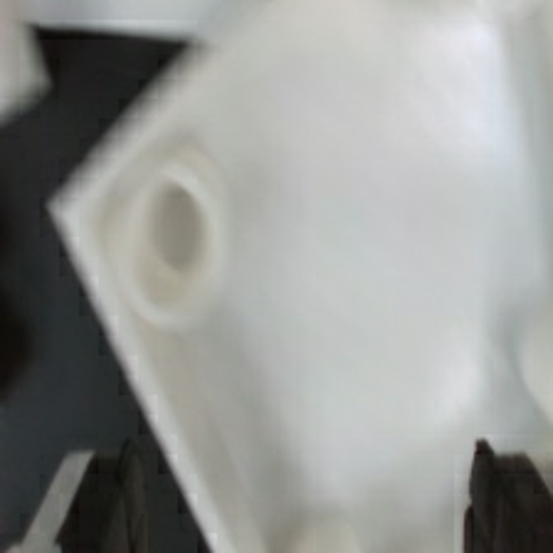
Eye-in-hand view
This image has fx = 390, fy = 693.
How far does the spot at pixel 11,50 lie from the point of view of this shot? Answer in cm.

approx. 12.5cm

How far back from the lens is the spot at pixel 490,470? Answer in cm.

approx. 7.4cm

What's the distance to the spot at pixel 60,346 from the camera position? Answer in cm.

approx. 16.0cm

Estimate the distance from the camera to the spot at pixel 137,134. Answer in cm.

approx. 13.4cm

Estimate the camera's range to the spot at pixel 114,67. Answer in cm.

approx. 14.2cm

